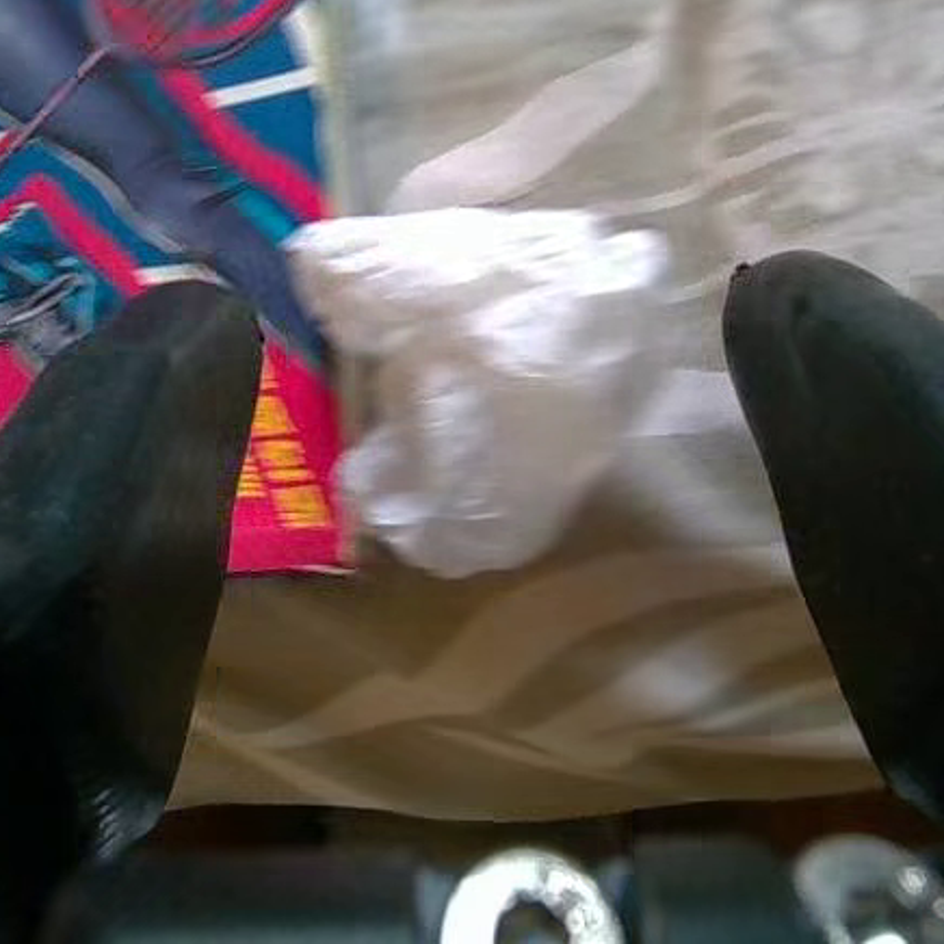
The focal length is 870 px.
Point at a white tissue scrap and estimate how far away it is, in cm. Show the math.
Position in the image: (509, 325)
Edge pixels: (475, 211), (507, 565)
Size in the image = √((507 − 475)² + (565 − 211)²) = 355 px
Actual size ≈ 4.9 cm
Distance from the camera = focal length × actual size / size in the image = 870 × 4.9 / 355 = 12.0 cm
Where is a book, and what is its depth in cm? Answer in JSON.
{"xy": [163, 165], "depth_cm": 12.0}
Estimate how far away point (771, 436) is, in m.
0.09
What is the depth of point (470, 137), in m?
0.12
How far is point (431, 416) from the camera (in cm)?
11.7
